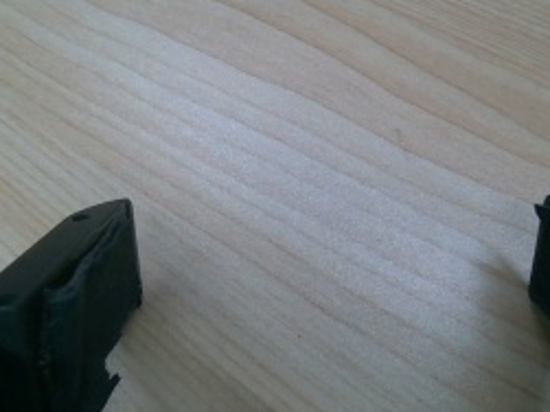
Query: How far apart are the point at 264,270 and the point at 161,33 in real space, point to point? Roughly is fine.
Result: Looks like 8cm.
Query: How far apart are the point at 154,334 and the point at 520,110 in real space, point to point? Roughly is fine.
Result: Looks like 10cm.
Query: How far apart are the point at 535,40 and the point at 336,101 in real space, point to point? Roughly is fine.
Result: Looks like 6cm.
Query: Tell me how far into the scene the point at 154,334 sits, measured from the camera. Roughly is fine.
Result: The point at 154,334 sits about 10cm away.
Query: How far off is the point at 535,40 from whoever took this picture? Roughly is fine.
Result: 13cm or so.
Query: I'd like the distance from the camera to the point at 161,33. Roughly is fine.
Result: The camera is 14cm from the point at 161,33.
